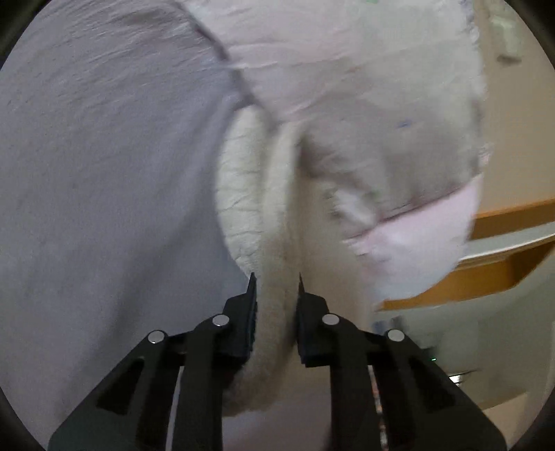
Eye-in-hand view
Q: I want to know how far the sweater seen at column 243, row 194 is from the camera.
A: 11.6 centimeters
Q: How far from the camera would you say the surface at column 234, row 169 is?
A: 12.1 centimeters
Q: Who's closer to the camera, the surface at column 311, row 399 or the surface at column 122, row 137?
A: The surface at column 122, row 137
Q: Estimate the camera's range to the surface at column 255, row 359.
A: 7.1 centimeters
